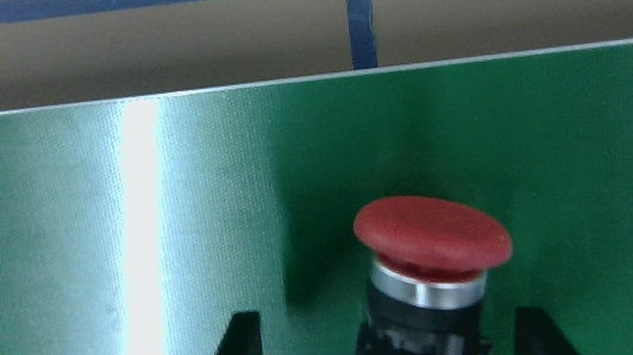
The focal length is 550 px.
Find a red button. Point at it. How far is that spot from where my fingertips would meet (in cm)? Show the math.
Where the fingertips would meet: pixel (385, 331), depth ≈ 16.0 cm
Red button: pixel (426, 239), depth ≈ 13.7 cm
Forward = object depth - fingertip depth = 13.7 - 16.0 = -2.3 cm
Right of the fingertips ≈ 0.8 cm
Down from the fingertips ≈ -3.1 cm
Distance = sqrt(forward^2 + right^2 + down^2) = sqrt((-2.3)^2 + 0.8^2 + (-3.1)^2) = 3.9 cm
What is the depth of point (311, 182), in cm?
16.0
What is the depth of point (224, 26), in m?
0.226
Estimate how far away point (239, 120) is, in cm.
15.8
